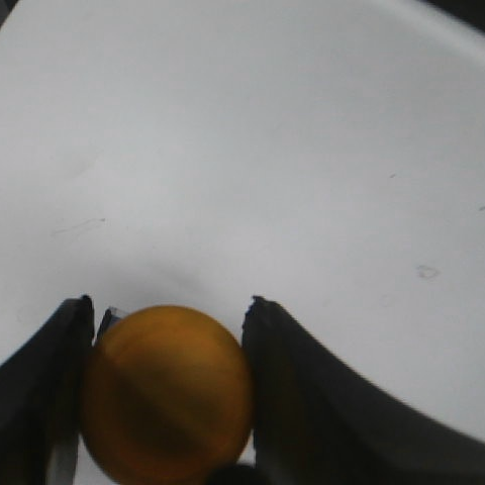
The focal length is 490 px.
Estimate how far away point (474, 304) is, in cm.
22.8
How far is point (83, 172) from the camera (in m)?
0.233
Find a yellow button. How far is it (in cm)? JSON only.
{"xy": [167, 389], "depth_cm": 10.9}
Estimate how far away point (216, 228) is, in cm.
23.1
